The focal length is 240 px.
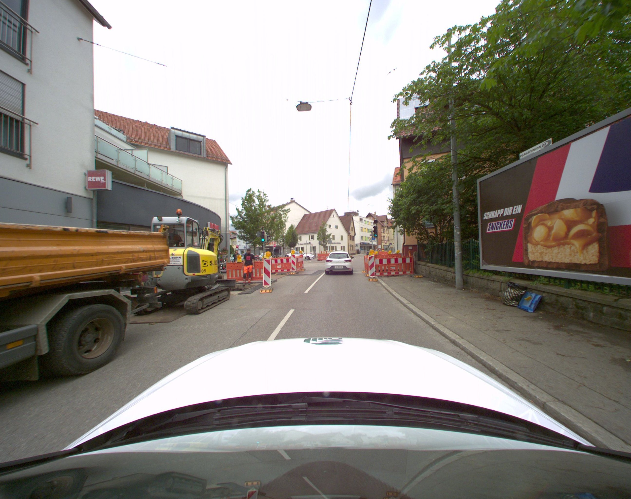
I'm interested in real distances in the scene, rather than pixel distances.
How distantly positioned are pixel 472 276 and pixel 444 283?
1.88 m

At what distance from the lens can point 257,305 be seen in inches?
261

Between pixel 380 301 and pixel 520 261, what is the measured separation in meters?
3.61

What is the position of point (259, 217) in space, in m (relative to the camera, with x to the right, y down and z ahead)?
(-6.52, -3.23, 25.40)

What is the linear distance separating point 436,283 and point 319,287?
4871mm

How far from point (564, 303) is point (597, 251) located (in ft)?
3.98

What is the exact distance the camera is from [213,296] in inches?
268

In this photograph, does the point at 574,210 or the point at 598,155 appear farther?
the point at 574,210

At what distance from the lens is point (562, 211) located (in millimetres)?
4798

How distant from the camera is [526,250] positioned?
5671mm

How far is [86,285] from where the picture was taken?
13.4ft

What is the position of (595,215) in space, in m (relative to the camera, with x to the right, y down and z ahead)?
(4.93, -0.58, 4.22)

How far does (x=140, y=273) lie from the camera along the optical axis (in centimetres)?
414

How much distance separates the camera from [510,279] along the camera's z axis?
20.4 feet

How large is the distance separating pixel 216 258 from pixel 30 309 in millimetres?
4328

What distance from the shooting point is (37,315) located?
8.88 ft

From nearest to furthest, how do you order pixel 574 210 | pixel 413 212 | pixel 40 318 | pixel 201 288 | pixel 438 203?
1. pixel 40 318
2. pixel 574 210
3. pixel 201 288
4. pixel 413 212
5. pixel 438 203

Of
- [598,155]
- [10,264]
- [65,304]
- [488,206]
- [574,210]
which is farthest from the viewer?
[488,206]

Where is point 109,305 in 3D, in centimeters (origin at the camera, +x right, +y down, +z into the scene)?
(-307, 83, 345)

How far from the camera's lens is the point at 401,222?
11772 millimetres

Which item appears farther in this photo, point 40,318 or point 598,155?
point 598,155

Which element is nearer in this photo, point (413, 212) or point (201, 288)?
point (201, 288)

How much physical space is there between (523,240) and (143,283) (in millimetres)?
8271
